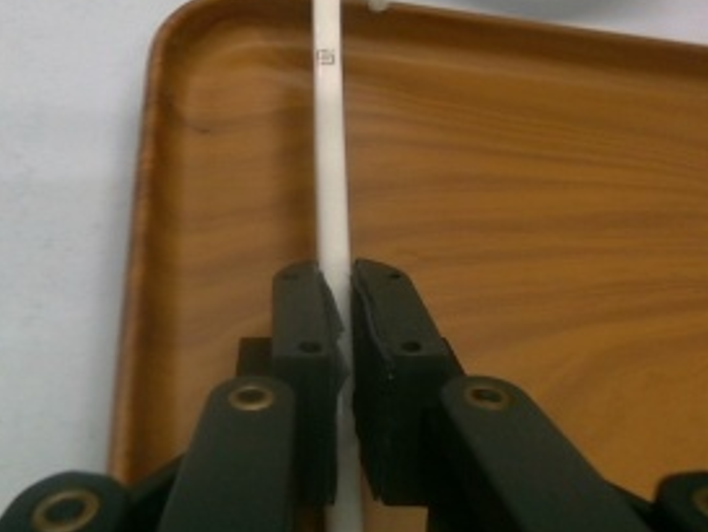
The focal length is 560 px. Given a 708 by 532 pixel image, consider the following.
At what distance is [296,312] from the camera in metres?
0.083

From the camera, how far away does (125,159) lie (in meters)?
0.128

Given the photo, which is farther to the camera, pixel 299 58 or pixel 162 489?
pixel 299 58

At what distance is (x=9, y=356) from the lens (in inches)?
3.86

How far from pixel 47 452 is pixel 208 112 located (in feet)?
0.279

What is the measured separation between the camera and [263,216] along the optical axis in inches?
4.94

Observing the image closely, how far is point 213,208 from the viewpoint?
12.3cm

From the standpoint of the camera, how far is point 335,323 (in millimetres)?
87

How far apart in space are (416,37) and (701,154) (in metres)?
0.093

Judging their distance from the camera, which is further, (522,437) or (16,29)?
(16,29)

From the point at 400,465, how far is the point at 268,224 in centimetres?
6.6

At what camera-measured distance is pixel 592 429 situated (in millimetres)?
123

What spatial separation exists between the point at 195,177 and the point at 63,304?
0.133ft

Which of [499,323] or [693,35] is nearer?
[499,323]

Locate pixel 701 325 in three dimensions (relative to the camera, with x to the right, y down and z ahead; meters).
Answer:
(0.084, 0.015, 0.148)

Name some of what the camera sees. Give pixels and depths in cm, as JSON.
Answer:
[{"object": "wooden tray", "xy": [574, 221], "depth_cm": 15.3}, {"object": "thin white chopstick", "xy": [330, 157], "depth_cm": 11.1}]

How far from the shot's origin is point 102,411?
3.90 inches

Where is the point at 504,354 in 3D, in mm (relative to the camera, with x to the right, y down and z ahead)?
(32, 19, 126)
